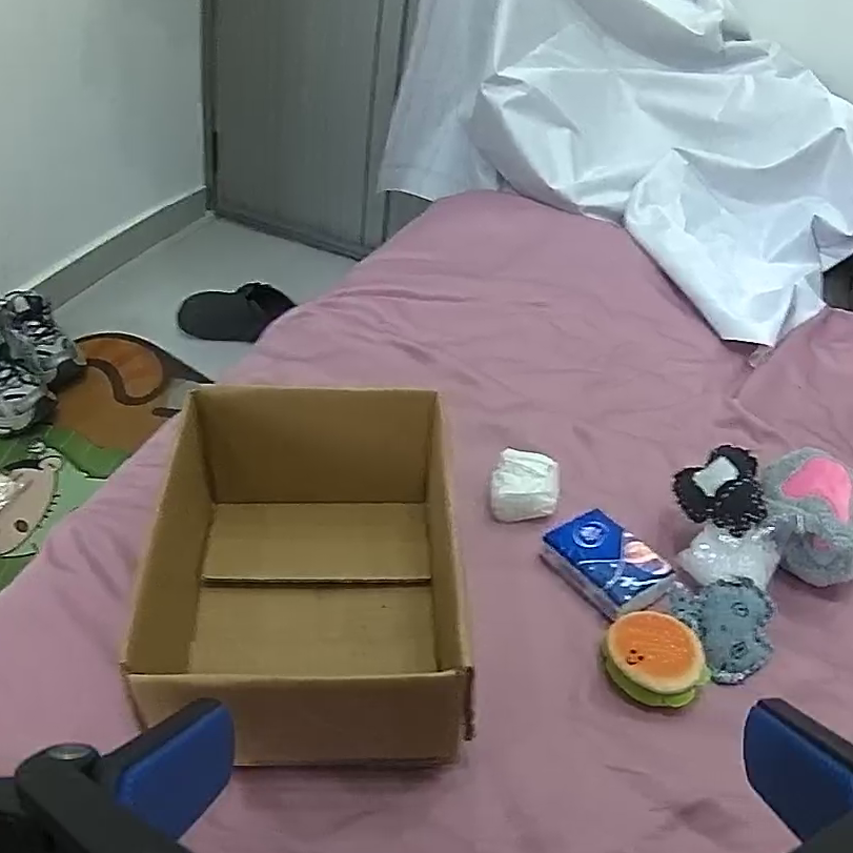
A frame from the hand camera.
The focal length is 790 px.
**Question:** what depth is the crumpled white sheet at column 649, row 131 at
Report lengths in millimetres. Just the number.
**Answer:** 878

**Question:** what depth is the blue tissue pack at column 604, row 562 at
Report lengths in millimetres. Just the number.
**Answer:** 469

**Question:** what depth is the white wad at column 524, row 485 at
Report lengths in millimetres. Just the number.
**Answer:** 507

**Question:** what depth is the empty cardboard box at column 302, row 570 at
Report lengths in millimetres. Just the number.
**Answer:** 462

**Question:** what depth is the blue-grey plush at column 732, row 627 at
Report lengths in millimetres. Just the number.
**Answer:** 442

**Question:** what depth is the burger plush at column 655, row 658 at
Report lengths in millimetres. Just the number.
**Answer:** 418

